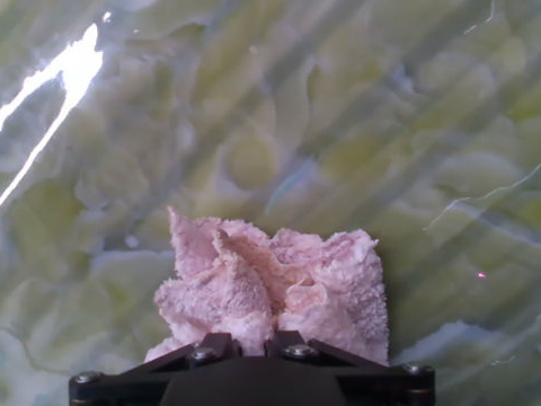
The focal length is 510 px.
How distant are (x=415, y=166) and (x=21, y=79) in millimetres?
207

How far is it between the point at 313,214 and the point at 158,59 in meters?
0.11

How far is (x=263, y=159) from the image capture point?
0.839 ft

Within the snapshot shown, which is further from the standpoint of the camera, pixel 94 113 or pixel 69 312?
pixel 69 312

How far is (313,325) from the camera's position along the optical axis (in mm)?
188

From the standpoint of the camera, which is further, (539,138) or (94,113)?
(94,113)

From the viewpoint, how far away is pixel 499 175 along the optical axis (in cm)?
23.9

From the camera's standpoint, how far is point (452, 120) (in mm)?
238

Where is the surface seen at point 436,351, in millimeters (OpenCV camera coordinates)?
(84, 74, 259)

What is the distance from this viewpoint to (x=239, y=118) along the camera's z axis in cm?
25.3

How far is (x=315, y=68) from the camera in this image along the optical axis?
24.3 cm

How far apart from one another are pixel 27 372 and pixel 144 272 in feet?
0.33

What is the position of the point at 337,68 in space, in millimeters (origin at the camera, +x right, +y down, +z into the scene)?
(32, -64, 242)

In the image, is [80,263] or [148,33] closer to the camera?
[148,33]

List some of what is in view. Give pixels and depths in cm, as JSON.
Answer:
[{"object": "cloth", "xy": [275, 281], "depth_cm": 21.5}]

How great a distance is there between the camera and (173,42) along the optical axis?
251 millimetres

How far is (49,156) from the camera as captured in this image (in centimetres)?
27.3

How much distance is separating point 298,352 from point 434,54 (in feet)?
0.53
